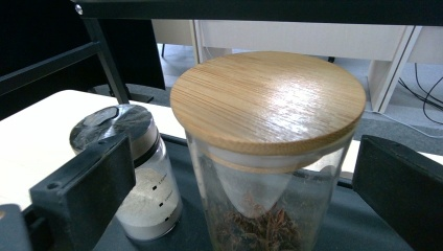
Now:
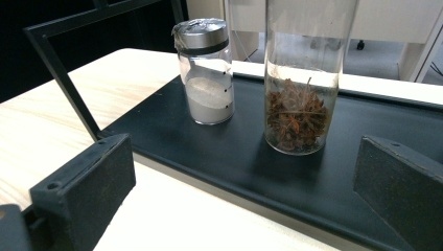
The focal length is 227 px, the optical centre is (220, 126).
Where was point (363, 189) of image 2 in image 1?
on the gripper
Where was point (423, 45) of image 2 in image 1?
[390, 63]
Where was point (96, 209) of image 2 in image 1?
on the gripper
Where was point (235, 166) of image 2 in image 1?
out of view
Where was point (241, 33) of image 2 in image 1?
[213, 49]
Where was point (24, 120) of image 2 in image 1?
out of view
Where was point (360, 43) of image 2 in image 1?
[331, 56]
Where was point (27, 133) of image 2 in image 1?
out of view
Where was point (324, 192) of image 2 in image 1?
out of view
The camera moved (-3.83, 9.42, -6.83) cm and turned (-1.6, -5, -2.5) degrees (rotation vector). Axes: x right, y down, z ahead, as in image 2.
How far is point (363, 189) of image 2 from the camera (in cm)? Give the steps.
Same point in image 1: it moves with the camera, so can't triangulate
Estimated depth ≈ 8.8 cm
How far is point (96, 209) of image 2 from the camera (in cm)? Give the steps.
Same point in image 1: it moves with the camera, so can't triangulate
Estimated depth ≈ 6.8 cm
